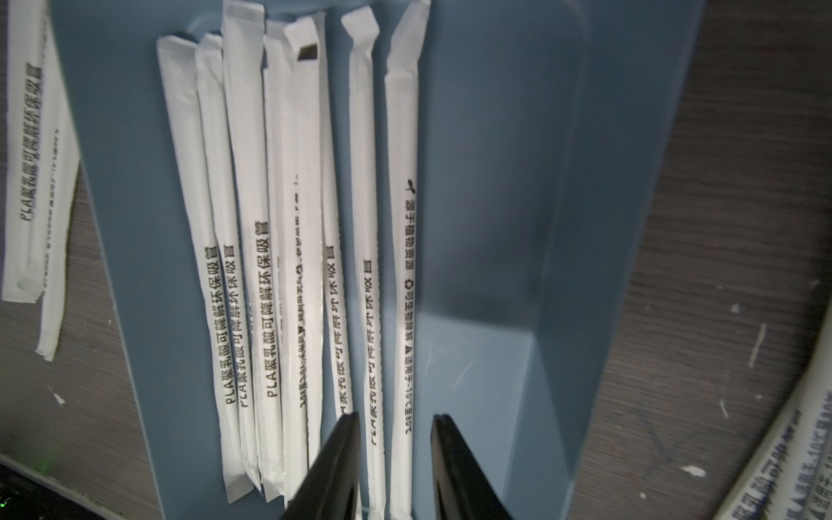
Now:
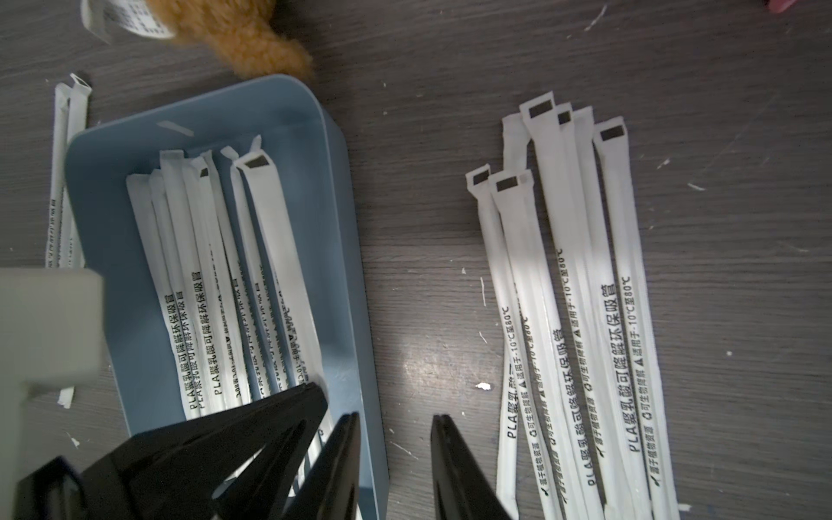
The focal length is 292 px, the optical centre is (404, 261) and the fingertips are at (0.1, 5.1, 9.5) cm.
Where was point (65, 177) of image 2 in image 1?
[50, 16]
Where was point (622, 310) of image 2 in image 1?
out of view
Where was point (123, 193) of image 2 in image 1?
[152, 67]
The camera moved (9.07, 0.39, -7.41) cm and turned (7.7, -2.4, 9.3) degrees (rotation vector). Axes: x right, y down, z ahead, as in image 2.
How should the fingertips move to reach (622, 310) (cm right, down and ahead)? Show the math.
Same point in image 1: out of view, so can't triangulate
Depth ≈ 15.0 cm
Right of the camera ≈ 11.3 cm
Down from the camera ≈ 2.4 cm
From the fingertips = (right, down, depth) - fingertips = (11.3, 2.4, 15.0) - (0.1, 5.1, 9.5) = (11.2, -2.7, 5.5) cm
Between the fingers? no
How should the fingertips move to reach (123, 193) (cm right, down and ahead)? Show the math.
Same point in image 1: (152, 67)
Lens distortion: small
Without the rotation = (152, 67) rotated by (-7.7, 2.4, -9.3) degrees = (166, 161)
Disparity in x = 166 - 123 = 43 px
Pixels from centre = 166 - 404 = -238 px
Depth = (focal length × move right - pixels from centre × move ahead) / disparity = (292 × 9.07 - (-238) × (-7.41)) / 43 = (2648.44 - 1763.58) / 43 = 884.86 / 43 = 20.6 cm
Right of the camera ≈ -19.8 cm
Down from the camera ≈ -4.5 cm
From the fingertips = (right, down, depth) - fingertips = (-19.8, -4.5, 20.6) - (0.1, 5.1, 9.5) = (-19.9, -9.6, 11.1) cm
Between the fingers? no
